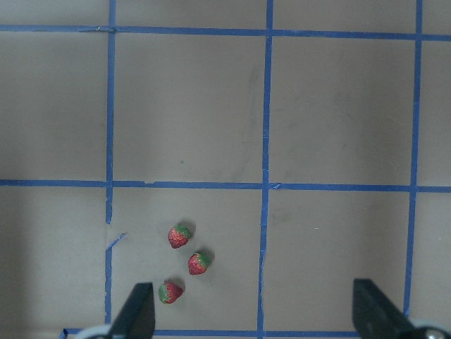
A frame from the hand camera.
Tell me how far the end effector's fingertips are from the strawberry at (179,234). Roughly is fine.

13 inches

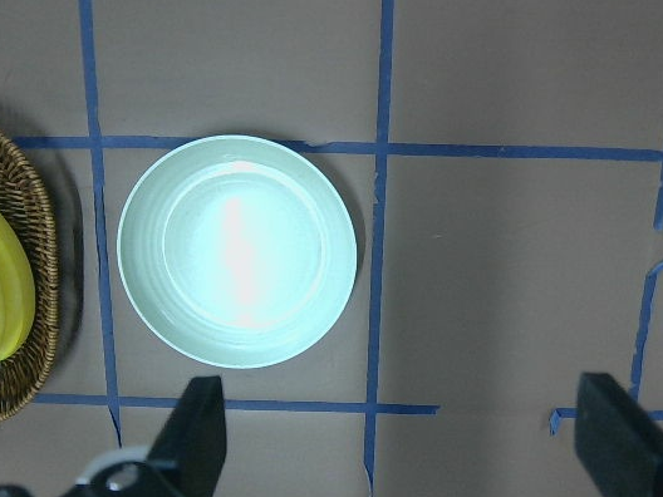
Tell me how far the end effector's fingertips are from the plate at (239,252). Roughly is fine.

14 inches

